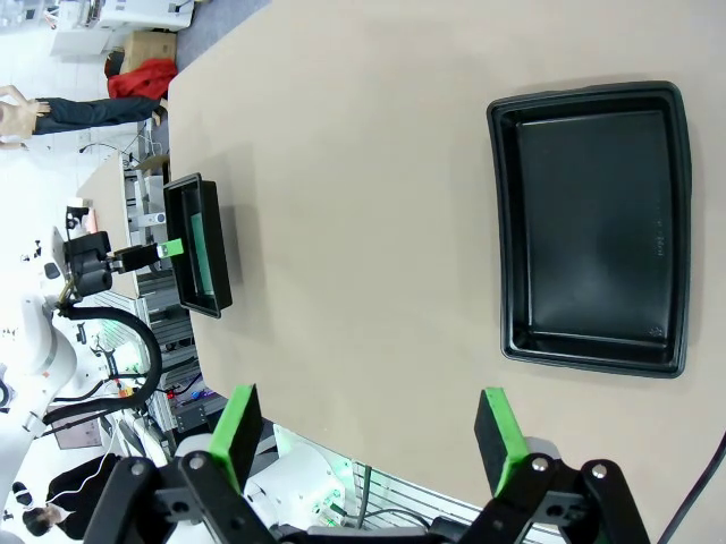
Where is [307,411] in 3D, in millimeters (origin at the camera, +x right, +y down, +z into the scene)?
(-74, 175, 528)

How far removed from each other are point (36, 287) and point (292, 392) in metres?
0.407

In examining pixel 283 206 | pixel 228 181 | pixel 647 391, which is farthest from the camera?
pixel 228 181

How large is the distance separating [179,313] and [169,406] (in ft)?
2.374

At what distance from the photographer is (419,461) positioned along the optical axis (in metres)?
0.413

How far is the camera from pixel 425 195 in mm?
347

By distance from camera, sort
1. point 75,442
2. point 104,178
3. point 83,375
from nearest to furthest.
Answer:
point 83,375
point 104,178
point 75,442

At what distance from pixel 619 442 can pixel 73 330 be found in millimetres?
2700

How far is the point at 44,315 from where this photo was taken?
46.4cm

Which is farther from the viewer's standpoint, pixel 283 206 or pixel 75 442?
pixel 75 442

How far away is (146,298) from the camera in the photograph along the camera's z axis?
1506 millimetres

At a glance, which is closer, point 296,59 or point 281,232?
point 296,59

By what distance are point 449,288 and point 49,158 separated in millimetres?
3239

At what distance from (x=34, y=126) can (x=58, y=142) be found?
1.695 feet

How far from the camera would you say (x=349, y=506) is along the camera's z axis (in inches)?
28.28

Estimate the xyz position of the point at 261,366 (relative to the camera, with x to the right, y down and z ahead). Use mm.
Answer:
(-151, 125, 584)

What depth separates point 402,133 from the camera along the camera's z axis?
0.350 metres

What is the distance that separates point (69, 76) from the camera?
227.5 centimetres

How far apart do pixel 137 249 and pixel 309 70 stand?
329 millimetres

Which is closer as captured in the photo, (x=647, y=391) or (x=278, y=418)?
(x=647, y=391)

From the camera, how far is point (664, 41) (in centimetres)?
18.7

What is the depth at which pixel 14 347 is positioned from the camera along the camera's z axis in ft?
1.374

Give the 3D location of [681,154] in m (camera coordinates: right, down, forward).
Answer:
(0.195, -0.078, 0.185)
